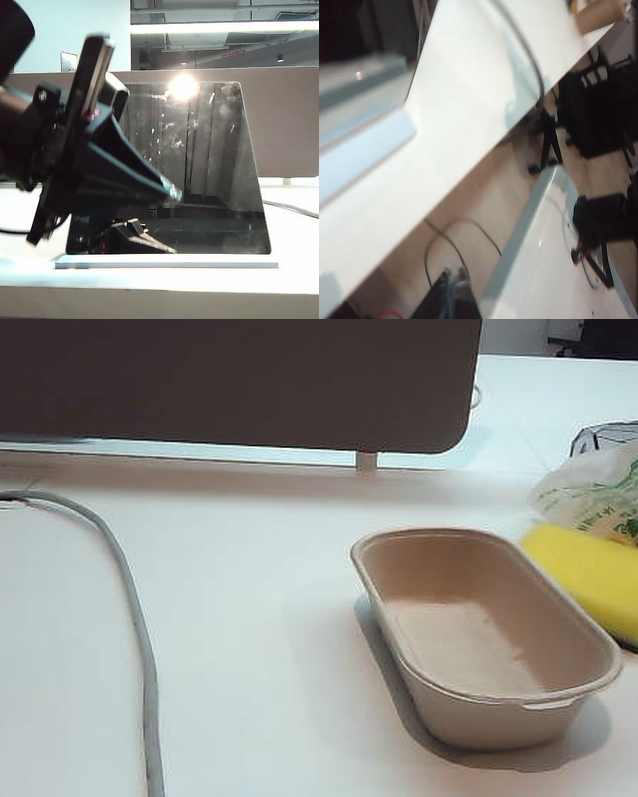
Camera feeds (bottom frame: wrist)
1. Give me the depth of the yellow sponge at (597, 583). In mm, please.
428 mm
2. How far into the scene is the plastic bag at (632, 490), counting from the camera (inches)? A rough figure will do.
19 in
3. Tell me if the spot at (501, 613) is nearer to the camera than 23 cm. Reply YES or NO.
NO
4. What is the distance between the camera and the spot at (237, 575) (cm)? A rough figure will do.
50 cm
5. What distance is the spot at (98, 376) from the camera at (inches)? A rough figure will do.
25 in
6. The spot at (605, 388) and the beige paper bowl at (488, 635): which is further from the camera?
The spot at (605, 388)
